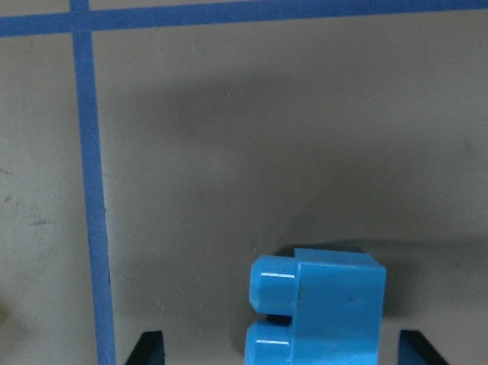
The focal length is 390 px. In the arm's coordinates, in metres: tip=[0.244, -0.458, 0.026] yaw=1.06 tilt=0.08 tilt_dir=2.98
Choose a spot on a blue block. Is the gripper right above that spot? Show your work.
Blue block: pixel (320, 355)
Going straight down, the gripper lands at: (283, 325)
Error right in the image ≈ 0.016 m
Error up in the image ≈ -0.010 m
Image right, in the arm's axes = (cos(yaw), sin(yaw)) = (cos(1.06), sin(1.06)) = (0.489, 0.872)
Image up, in the arm's axes = (-sin(yaw), cos(yaw)) = (-0.872, 0.489)
Move = error right * image right + error up * image up = 0.016 * (0.489, 0.872) + (-0.010) * (-0.872, 0.489) = (0.017, 0.009) m
New position = tip + move = (0.244, -0.458) + (0.017, 0.009) = (0.261, -0.449) m
Length of the move = sqrt(0.017^2 + 0.009^2) = 0.019 m
Lined up (within 0.02 m)? 0.019 < 0.02, so yes
